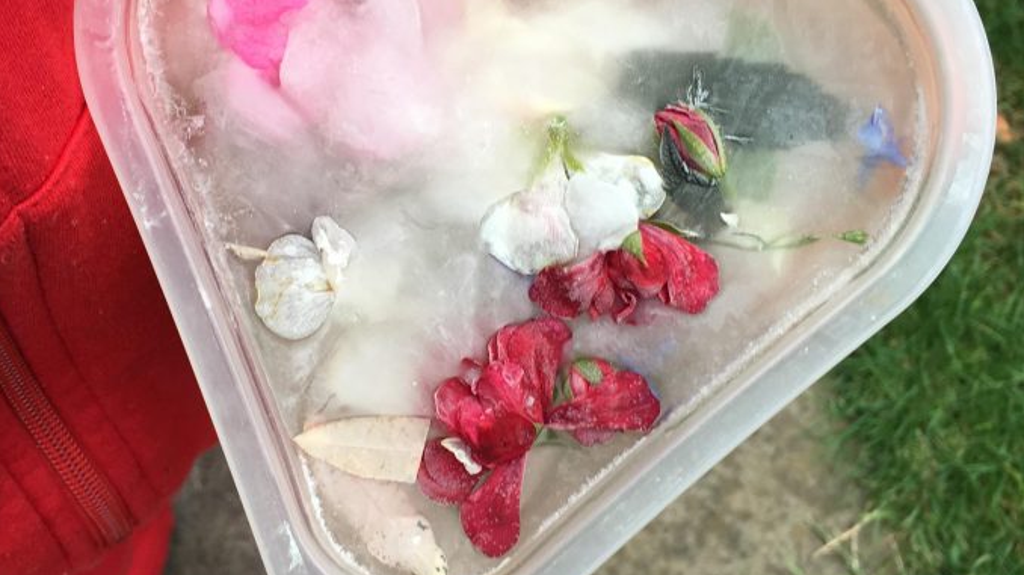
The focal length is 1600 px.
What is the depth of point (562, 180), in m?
0.240
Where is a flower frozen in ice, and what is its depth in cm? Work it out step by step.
Location: (518, 420)
Edges: (432, 497), (601, 361)
Span in pixels = √((601 − 432)² + (497 − 361)²) = 217 px
Physical span ≈ 3.3 cm
Distance from the camera = focal length × physical span ÷ span in pixels = 1600 × 3.3 ÷ 217 = 24.3 cm
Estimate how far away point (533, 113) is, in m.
0.243
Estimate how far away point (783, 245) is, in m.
0.251
